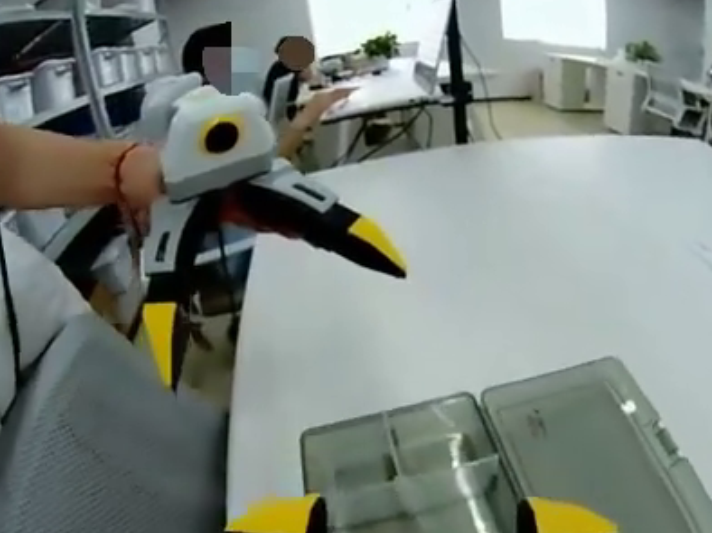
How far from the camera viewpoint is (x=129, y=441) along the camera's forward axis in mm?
227

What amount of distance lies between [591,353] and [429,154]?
574mm

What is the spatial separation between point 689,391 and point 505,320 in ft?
0.61

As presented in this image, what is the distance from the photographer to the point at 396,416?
225mm

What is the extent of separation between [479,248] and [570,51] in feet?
17.47

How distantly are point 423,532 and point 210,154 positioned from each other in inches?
10.61

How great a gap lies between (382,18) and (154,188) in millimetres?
4907

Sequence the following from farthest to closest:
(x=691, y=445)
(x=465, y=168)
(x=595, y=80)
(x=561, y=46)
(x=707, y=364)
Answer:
(x=561, y=46), (x=595, y=80), (x=465, y=168), (x=707, y=364), (x=691, y=445)

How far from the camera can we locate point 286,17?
13.464 ft

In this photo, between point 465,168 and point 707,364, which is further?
point 465,168

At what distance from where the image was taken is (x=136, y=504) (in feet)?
0.67

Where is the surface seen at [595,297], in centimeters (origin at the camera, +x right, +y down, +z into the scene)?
(23.8, 2.4, 33.0)

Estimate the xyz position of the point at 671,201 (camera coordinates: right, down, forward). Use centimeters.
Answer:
(50.5, -13.5, 46.9)

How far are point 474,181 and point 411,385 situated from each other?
420 millimetres

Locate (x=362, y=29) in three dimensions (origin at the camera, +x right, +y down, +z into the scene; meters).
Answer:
(-0.057, -2.994, 4.162)

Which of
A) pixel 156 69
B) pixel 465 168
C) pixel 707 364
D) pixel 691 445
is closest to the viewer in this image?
pixel 691 445

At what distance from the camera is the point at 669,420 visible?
20.1 cm

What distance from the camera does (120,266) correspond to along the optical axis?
1.84 metres

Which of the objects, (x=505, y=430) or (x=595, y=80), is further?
(x=595, y=80)

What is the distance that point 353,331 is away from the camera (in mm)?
362

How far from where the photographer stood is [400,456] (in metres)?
0.24

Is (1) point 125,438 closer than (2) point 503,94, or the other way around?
(1) point 125,438

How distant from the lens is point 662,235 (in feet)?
1.29
